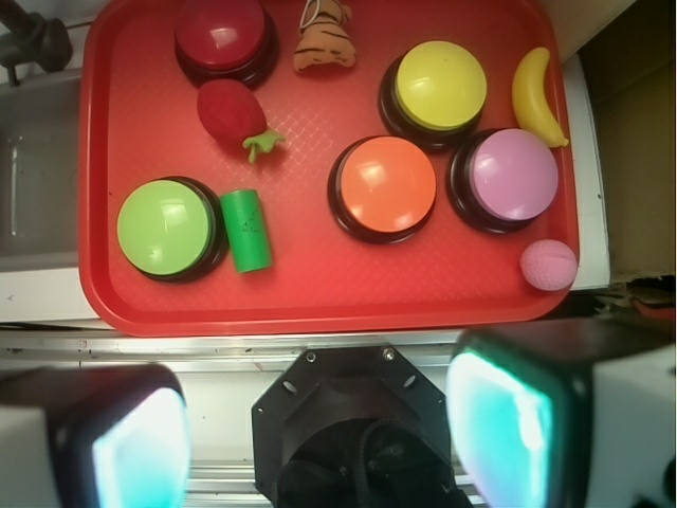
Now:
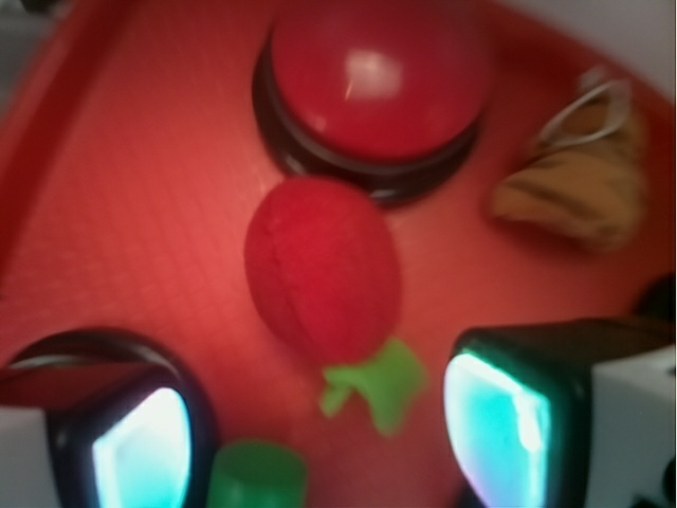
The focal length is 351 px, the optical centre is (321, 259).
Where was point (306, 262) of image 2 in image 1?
[220, 103]
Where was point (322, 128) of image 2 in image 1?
[211, 63]
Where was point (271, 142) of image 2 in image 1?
[197, 79]
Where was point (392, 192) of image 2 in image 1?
[252, 76]
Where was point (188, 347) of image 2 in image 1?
[198, 171]
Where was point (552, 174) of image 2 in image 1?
[304, 41]
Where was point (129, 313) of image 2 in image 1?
[170, 169]
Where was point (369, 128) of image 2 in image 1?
[227, 55]
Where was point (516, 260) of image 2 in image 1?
[317, 84]
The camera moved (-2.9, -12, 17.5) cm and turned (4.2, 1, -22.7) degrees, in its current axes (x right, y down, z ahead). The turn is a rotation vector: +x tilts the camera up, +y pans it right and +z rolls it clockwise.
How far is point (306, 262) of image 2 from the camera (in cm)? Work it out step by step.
Match in image 1: (220, 103)
Lens distortion: small
With the camera's turn undone = (220, 103) rotated by (-4.2, -1, 22.7) degrees = (278, 105)
Shift in y = 105 − 262 = -157 px
Pixels from centre = 105 − 259 = -154 px
Depth = (focal length × move down − pixels from centre × move ahead) / shift = (351 × (-12) − (-154) × 17.5) / (-157) = (-4212 − (-2695)) / (-157) = -1517 / (-157) = 9.7 cm
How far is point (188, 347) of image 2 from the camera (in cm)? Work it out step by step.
Match in image 1: (198, 171)
Lens distortion: small
With the camera's turn undone = (198, 171) rotated by (-4.2, -1, 22.7) degrees = (232, 156)
Shift in y = 156 − 347 = -191 px
Pixels from centre = 156 − 259 = -103 px
Depth = (focal length × move down − pixels from centre × move ahead) / shift = (351 × (-12) − (-103) × 17.5) / (-191) = (-4212 − (-1802.5)) / (-191) = -2409.5 / (-191) = 12.6 cm
